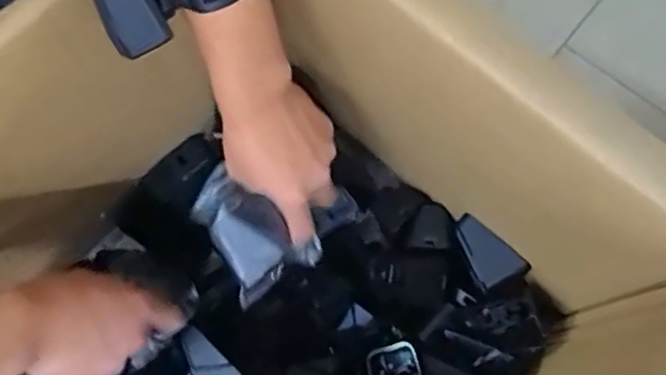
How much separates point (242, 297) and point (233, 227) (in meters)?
0.061

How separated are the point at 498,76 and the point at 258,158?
0.174m

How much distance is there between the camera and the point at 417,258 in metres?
0.529

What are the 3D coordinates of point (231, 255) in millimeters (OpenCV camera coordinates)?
(-81, 54, 499)

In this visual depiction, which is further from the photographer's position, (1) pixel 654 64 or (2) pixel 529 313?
(1) pixel 654 64

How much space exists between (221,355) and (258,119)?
21.1 cm

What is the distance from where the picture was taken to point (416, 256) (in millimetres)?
530

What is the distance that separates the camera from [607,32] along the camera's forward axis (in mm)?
1546

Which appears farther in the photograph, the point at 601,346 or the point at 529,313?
the point at 529,313

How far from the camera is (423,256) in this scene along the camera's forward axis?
1.742 ft

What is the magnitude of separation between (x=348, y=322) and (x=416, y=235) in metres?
0.097

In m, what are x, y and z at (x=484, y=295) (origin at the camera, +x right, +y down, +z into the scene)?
(0.126, 0.090, 0.520)

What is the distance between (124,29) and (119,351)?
22.4 centimetres

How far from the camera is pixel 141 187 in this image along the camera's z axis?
1.861 ft

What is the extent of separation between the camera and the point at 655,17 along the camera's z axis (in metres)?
1.461

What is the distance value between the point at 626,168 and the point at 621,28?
1.397m

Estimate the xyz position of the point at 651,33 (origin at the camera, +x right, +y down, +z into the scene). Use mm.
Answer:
(750, -361, 1472)

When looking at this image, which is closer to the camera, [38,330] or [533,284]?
[38,330]

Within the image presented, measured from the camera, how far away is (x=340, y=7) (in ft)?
1.332

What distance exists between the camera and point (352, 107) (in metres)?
0.524

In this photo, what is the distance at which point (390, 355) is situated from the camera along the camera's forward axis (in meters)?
0.515

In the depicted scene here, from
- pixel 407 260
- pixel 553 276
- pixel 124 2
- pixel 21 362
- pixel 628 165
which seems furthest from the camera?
pixel 407 260

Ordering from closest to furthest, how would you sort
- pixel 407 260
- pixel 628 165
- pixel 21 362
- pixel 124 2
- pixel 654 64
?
pixel 628 165, pixel 124 2, pixel 21 362, pixel 407 260, pixel 654 64
